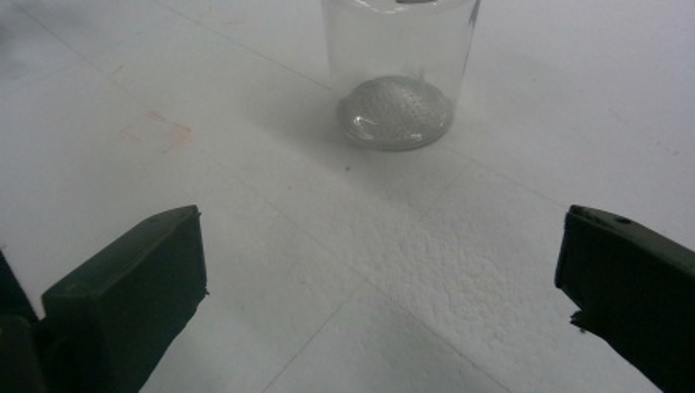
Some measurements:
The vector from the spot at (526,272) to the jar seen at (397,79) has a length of 10.8 centimetres.
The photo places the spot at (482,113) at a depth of 22.0 centimetres.
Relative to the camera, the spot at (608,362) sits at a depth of 13.2 centimetres.
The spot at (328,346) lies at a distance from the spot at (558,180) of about 14.2 centimetres.
